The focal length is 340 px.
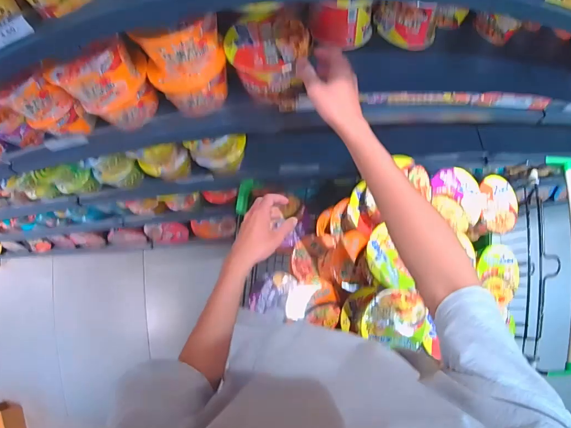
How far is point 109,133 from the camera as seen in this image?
1.939 feet

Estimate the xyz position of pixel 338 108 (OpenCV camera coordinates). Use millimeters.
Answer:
(68, -133, 410)

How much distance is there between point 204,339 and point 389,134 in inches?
26.82

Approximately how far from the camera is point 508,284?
26.04 inches

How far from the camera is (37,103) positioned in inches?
16.58

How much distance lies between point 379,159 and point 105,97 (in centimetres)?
40.4

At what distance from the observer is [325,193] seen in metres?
1.04

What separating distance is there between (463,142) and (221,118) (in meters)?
0.68

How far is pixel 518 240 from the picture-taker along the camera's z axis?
0.69 m

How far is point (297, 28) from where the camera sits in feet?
1.59

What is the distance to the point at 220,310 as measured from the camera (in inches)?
18.03

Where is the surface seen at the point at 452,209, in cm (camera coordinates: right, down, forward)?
(37.0, -1.0, 68.2)

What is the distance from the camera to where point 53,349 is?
1444 millimetres

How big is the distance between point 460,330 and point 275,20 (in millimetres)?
518

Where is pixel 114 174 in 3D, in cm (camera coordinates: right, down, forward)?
(-43.4, -10.2, 77.6)

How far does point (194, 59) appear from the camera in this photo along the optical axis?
1.439 ft

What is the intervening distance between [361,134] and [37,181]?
2.626 ft
